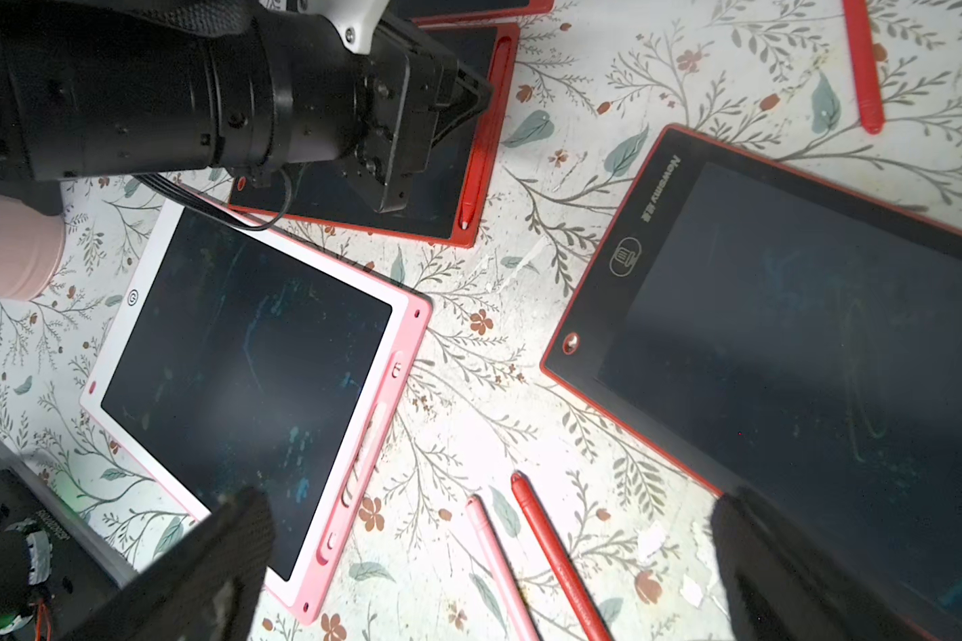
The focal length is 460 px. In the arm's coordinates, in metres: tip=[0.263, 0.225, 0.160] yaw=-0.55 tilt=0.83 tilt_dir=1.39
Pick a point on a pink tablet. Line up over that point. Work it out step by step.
Pink tablet: pixel (246, 381)
Where the gripper would land: (610, 450)
Gap right in the image: about -0.245 m
Gap up in the image: about 0.032 m
Image right, in the arm's axes = (cos(yaw), sin(yaw)) = (cos(-0.55), sin(-0.55)) = (0.853, -0.523)
Image up, in the arm's axes = (-sin(yaw), cos(yaw)) = (0.523, 0.853)
Move = gap right * image right + gap up * image up = -0.245 * (0.853, -0.523) + 0.032 * (0.523, 0.853) = (-0.192, 0.155) m
Target = tip + move = (0.263, 0.225) + (-0.192, 0.155) = (0.071, 0.380) m
Length of the move = sqrt((-0.192)^2 + 0.155^2) = 0.247 m
Lined up before moving (within 0.02 m)? 0.247 >= 0.02, so no
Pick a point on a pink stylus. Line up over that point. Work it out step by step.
Pink stylus: pixel (495, 559)
Where the gripper would land: (610, 450)
Gap right in the image: about -0.061 m
Gap up in the image: about -0.050 m
Image right, in the arm's axes = (cos(yaw), sin(yaw)) = (cos(-0.55), sin(-0.55)) = (0.853, -0.523)
Image up, in the arm's axes = (-sin(yaw), cos(yaw)) = (0.523, 0.853)
Move = gap right * image right + gap up * image up = -0.061 * (0.853, -0.523) + (-0.050) * (0.523, 0.853) = (-0.078, -0.011) m
Target = tip + move = (0.263, 0.225) + (-0.078, -0.011) = (0.185, 0.214) m
Length of the move = sqrt((-0.078)^2 + (-0.011)^2) = 0.079 m
Lined up before moving (within 0.02 m)? 0.079 >= 0.02, so no
